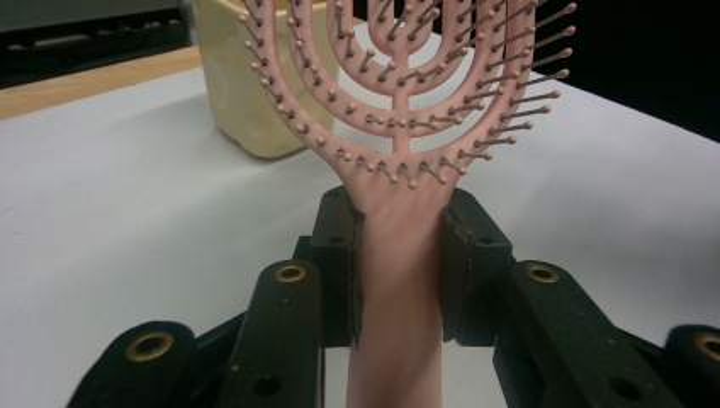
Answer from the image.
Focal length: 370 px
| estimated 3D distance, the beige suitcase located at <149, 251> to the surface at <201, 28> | not found |
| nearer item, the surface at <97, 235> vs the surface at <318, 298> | the surface at <318, 298> |
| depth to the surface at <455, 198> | 0.10 meters |
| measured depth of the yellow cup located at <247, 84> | 0.24 meters |
